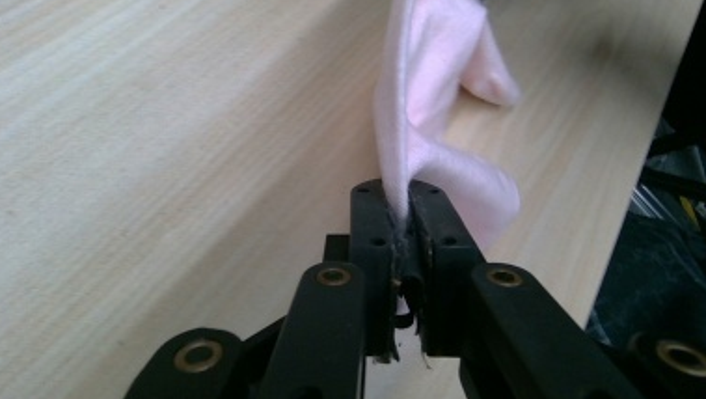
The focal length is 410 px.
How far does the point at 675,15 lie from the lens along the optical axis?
0.276m

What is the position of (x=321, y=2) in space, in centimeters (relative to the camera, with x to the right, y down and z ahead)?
(-1.3, -7.9, 16.1)

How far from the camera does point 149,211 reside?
0.119m

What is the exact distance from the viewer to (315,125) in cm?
14.6

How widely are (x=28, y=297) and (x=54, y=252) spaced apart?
12mm

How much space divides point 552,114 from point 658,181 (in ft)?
4.065

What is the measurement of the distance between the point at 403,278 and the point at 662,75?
10.42 inches

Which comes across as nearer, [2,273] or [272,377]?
[272,377]

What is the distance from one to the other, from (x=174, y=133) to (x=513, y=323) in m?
0.112

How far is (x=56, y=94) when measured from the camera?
117mm

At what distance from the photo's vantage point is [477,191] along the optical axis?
0.138 metres

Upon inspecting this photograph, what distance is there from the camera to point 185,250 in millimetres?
120

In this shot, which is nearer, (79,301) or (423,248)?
(423,248)

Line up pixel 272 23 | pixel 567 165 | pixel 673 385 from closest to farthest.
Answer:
pixel 673 385, pixel 272 23, pixel 567 165

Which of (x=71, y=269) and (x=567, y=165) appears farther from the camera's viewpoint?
(x=567, y=165)

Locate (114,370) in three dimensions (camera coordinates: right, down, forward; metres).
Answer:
(-0.062, 0.045, 0.107)

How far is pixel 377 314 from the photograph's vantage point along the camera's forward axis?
0.267 feet

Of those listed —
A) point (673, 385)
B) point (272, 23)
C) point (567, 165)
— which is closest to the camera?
point (673, 385)

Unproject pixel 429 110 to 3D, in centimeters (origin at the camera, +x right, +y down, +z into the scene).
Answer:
(2.7, -3.2, 14.3)

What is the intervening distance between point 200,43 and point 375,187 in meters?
0.081

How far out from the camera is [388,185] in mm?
101

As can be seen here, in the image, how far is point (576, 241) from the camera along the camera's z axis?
18.2 cm

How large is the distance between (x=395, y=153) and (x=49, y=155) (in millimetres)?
96
